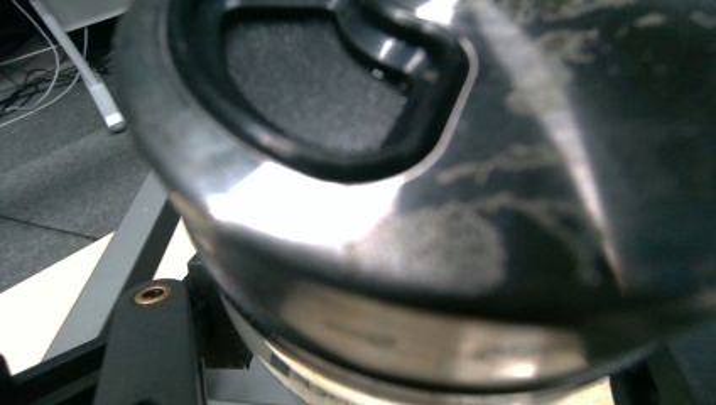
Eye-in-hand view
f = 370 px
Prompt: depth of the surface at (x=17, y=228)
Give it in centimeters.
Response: 112.9cm

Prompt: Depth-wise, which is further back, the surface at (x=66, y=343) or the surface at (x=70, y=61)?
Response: the surface at (x=70, y=61)

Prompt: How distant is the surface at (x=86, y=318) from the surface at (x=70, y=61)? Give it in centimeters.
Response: 199.7cm

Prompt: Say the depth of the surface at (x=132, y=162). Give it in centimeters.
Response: 128.9cm

